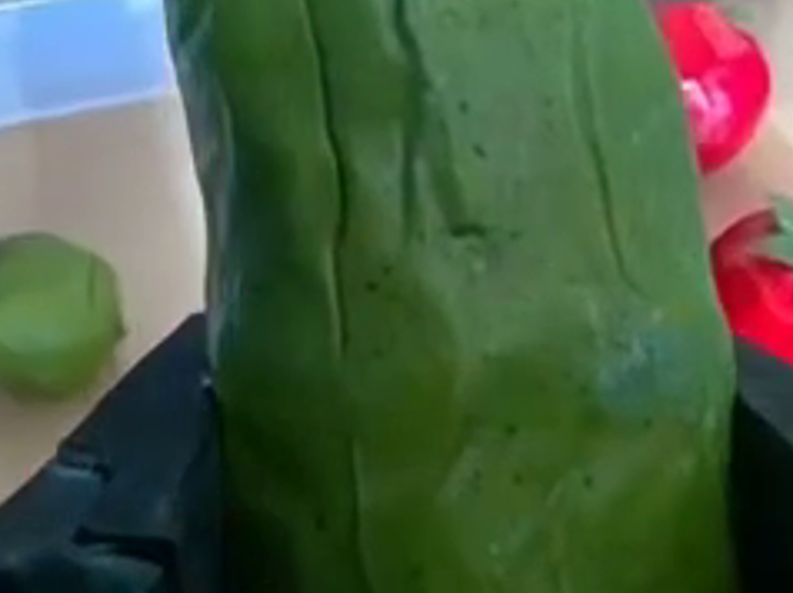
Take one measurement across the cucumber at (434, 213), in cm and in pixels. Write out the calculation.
Actual size ≈ 3.9 cm
Endpoints: (209, 243), (695, 180)
Apparent size = √((695 − 209)² + (243 − 180)²) = 490 px
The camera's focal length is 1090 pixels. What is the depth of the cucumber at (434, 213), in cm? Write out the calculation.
Depth = focal length × actual size / apparent size = 1090 × 3.9 / 490 = 8.7 cm
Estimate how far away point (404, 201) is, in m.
0.080
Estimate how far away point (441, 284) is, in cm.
7.9
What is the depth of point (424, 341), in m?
0.079
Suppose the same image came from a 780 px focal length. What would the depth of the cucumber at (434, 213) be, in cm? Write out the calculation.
Depth = focal length × actual size / apparent size = 780 × 3.9 / 490 = 6.2 cm
